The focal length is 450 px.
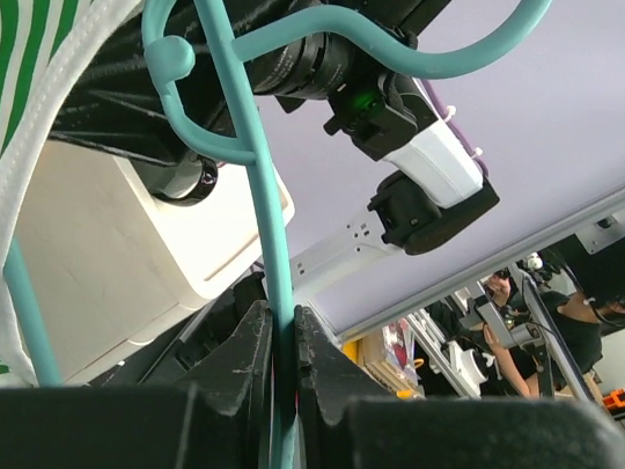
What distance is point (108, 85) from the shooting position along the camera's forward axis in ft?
0.558

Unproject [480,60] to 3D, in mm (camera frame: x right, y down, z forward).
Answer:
(47, -48, 128)

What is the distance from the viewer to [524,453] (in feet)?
0.104

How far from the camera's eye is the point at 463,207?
497 millimetres

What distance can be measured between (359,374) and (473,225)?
845 mm

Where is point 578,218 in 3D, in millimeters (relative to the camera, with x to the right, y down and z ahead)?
(473, -29, 821)

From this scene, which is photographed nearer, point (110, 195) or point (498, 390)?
point (110, 195)

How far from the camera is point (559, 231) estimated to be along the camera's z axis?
83.1 centimetres

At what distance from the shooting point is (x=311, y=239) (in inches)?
37.33

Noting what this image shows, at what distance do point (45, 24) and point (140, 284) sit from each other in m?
0.250

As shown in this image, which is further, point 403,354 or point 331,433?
point 403,354

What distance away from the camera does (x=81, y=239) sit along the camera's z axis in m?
0.374

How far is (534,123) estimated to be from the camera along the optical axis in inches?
30.60

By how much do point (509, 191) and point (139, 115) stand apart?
2.531 ft

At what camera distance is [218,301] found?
0.720 meters

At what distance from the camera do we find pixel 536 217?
0.841 metres

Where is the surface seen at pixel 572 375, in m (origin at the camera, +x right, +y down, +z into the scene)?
(0.524, 0.286, 0.921)

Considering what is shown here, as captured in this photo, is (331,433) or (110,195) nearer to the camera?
(331,433)

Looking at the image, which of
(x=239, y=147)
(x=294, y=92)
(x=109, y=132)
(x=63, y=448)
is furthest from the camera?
(x=294, y=92)

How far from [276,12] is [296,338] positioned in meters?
0.129

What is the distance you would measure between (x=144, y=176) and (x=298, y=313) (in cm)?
28.7

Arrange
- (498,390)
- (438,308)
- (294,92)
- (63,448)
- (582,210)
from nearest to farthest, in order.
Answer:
(63,448)
(294,92)
(582,210)
(498,390)
(438,308)

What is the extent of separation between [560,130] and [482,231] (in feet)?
0.711
